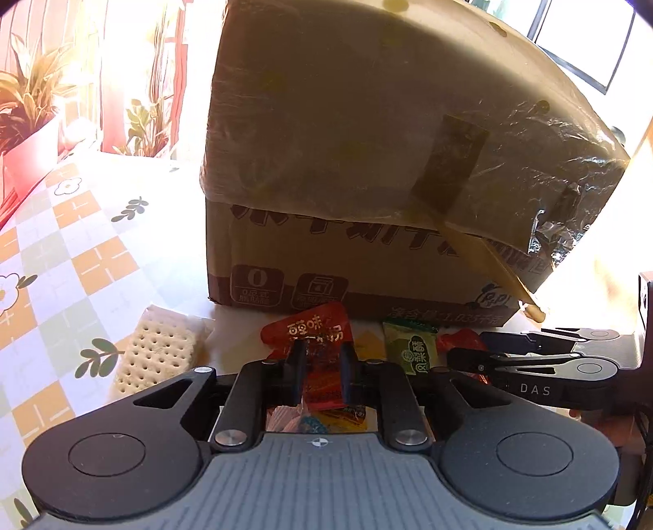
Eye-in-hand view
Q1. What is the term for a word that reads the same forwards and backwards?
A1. Such a word is called a palindrome.

Q2. Find the real distance, not the image one, between the cardboard box at <367, 269> and the cracker pack at <158, 355>. [cm]
A2. 14.8

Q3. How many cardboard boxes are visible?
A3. One cardboard box.

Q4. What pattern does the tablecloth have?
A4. It has a checked pattern decorated with leaves and flowers.

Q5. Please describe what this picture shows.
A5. A black and grey gripper is positioned over small, colourful packets in front of a cardboard box, with a pack of crackers to the left on a patterned tablecloth.

Q6. What's the camera depth reading for the cardboard box at <367, 269>, in cm?
A6. 20.3

